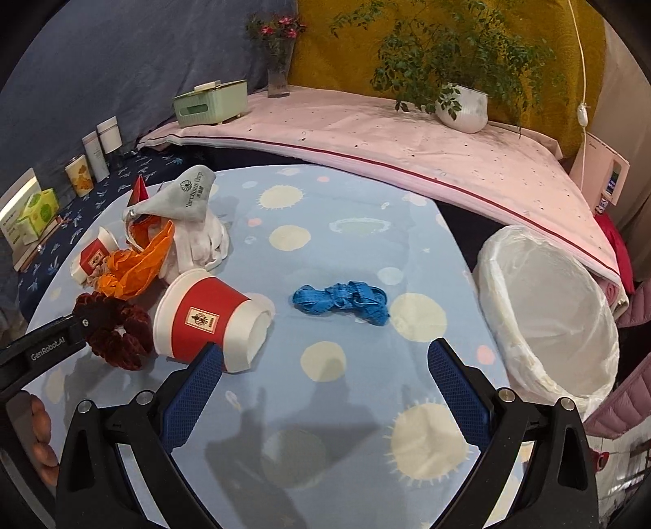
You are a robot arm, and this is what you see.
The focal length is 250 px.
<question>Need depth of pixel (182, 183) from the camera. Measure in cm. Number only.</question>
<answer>20.9</answer>
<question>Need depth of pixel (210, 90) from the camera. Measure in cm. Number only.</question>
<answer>45.7</answer>
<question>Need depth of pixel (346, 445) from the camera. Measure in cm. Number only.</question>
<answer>14.3</answer>
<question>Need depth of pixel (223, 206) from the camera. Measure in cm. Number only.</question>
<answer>33.3</answer>
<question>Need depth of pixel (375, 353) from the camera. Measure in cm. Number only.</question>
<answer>19.0</answer>
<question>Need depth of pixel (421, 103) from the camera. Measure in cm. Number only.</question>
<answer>53.8</answer>
